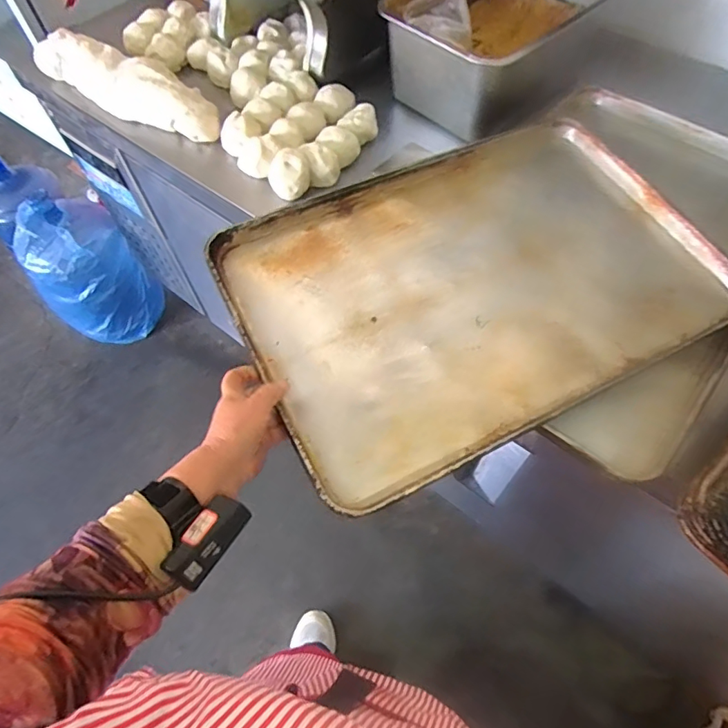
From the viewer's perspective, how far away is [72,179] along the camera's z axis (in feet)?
7.15

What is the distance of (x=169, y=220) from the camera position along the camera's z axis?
3.899 feet

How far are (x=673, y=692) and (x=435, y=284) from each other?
105.4 centimetres

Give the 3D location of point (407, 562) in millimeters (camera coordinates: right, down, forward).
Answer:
(112, 511, 1285)

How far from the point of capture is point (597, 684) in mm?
1098

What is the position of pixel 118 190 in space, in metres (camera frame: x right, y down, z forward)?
(-0.568, -0.402, 1.167)

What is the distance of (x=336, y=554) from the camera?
1.27 metres

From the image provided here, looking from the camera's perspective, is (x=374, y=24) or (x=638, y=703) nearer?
(x=374, y=24)

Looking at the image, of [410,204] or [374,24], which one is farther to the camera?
[374,24]

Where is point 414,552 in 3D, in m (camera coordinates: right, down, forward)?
(0.132, 0.488, 1.293)

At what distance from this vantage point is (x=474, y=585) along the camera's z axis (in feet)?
4.11

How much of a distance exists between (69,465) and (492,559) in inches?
50.15

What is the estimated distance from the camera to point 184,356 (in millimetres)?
1647

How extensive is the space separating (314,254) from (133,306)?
106.9 cm

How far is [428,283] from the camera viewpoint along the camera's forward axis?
0.64 metres

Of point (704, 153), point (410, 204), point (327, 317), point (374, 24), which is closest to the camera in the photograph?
point (327, 317)

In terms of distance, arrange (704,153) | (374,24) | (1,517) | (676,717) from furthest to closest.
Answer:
(1,517) → (676,717) → (374,24) → (704,153)

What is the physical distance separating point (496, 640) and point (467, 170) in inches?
41.84

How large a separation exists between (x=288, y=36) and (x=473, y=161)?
0.51 metres

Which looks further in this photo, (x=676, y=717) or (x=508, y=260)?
(x=676, y=717)

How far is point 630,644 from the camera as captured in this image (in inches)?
43.60

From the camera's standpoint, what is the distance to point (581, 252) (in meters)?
0.69

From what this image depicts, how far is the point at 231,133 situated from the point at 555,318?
60.2 cm
